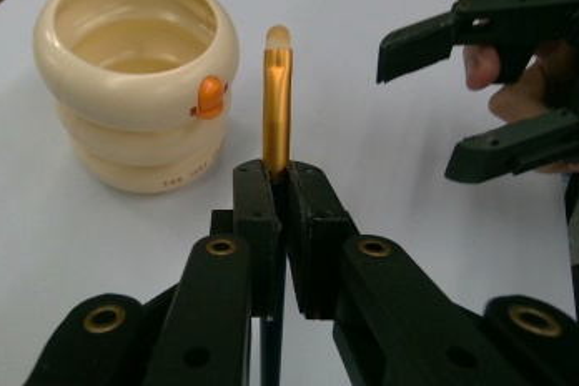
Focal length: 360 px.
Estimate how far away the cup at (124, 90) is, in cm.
16.6
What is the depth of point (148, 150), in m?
0.187
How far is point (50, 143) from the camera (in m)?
0.245
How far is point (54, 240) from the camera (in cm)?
21.5
